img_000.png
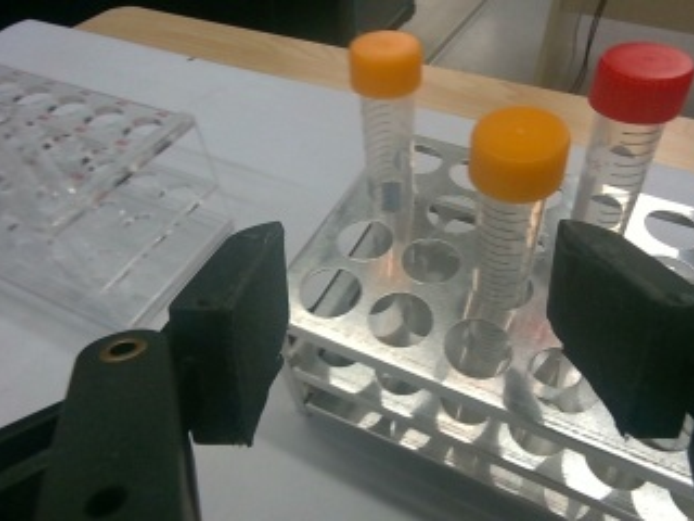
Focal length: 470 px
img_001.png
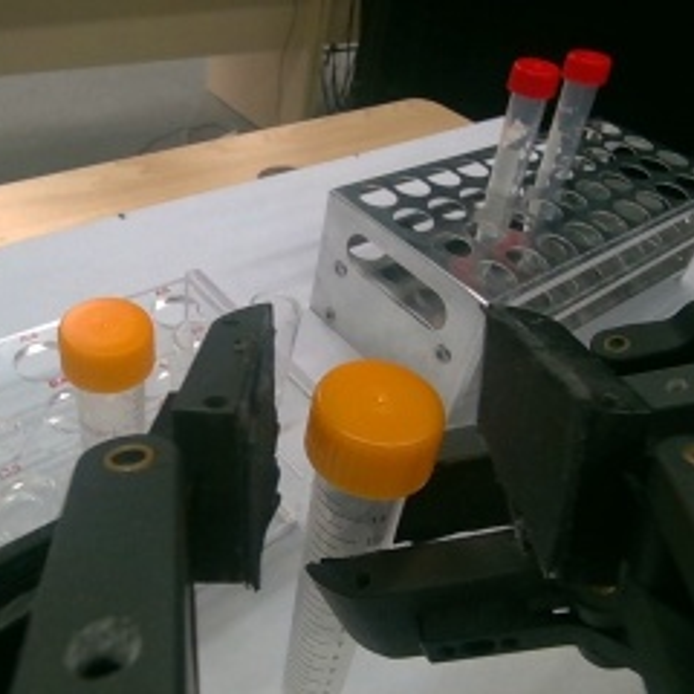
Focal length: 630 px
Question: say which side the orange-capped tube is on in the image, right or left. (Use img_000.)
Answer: right

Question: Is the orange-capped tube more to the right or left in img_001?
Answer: left

